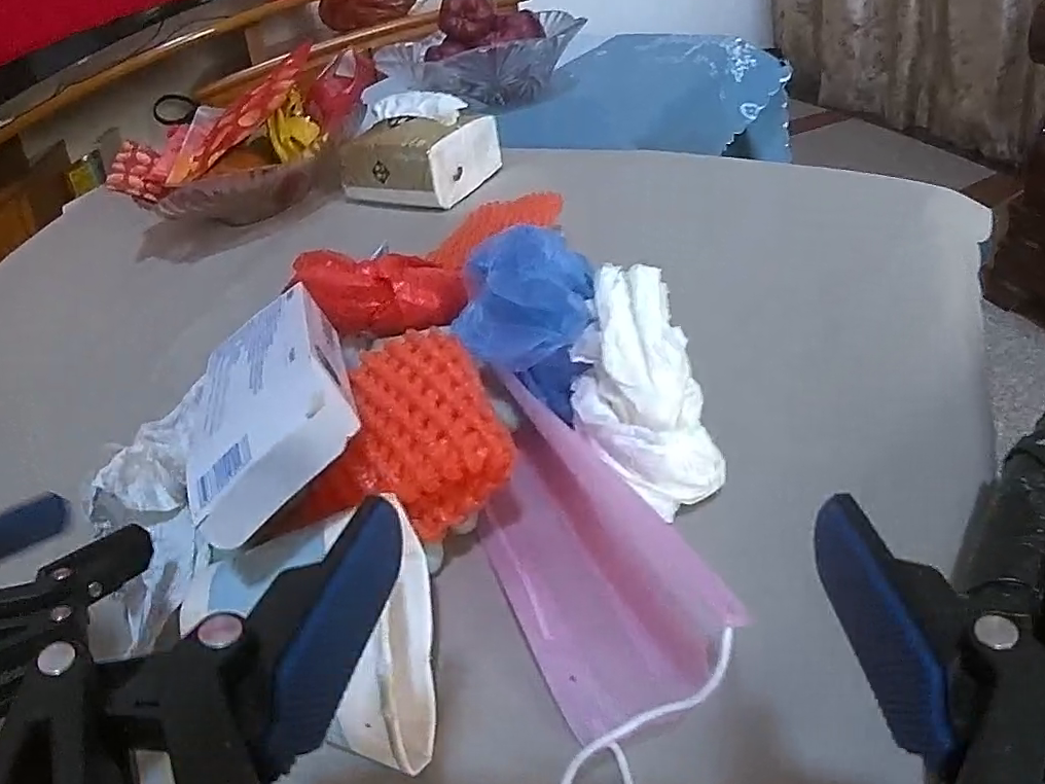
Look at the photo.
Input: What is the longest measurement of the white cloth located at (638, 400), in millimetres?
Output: Estimated 93 millimetres.
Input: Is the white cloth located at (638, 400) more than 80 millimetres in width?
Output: No.
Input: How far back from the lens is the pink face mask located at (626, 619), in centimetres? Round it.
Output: Approximately 19 centimetres.
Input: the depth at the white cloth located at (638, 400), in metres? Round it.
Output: Roughly 0.22 metres.
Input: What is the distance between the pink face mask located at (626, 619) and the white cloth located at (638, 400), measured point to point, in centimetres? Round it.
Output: About 8 centimetres apart.
